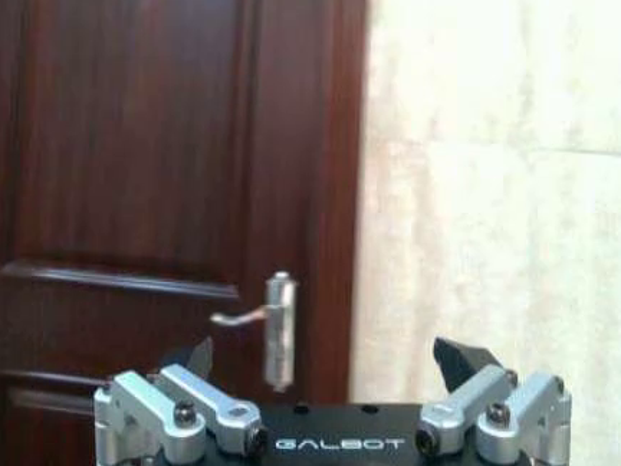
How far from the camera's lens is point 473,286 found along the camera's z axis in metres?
0.671

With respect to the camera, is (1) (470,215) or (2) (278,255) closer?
(1) (470,215)

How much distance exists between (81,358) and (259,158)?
41.6 cm

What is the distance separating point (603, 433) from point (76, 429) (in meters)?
0.838

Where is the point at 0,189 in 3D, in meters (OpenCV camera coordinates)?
(-0.564, -0.060, 0.836)

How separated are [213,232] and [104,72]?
0.295 meters

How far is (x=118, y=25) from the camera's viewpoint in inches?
32.20

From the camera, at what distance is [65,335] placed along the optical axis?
0.836 m

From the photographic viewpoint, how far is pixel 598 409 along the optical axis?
0.661 metres

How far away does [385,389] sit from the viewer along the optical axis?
0.688 meters

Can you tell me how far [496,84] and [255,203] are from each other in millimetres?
402

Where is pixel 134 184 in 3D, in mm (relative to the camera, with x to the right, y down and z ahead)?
(-312, -65, 821)

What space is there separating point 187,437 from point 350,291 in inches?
21.66

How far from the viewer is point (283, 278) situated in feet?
2.577

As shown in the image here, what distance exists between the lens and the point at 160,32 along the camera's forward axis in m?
0.811

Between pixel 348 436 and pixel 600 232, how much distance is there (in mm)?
646

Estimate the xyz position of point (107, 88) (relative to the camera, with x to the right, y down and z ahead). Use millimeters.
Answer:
(-364, -195, 822)

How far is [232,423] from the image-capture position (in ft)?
0.432

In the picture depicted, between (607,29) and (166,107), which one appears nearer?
(607,29)

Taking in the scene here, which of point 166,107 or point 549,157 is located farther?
point 166,107

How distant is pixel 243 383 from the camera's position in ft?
2.656
